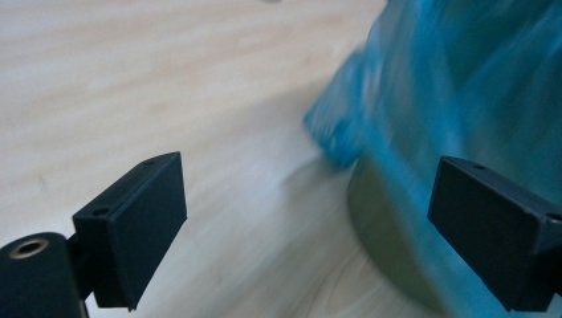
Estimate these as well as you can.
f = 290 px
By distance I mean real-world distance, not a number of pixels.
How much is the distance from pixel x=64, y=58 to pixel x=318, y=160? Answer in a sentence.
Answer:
That's roughly 270 millimeters.
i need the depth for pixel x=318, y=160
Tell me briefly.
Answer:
Close to 270 millimeters.
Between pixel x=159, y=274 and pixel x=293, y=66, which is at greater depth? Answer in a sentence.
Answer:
The farther one is pixel x=293, y=66.
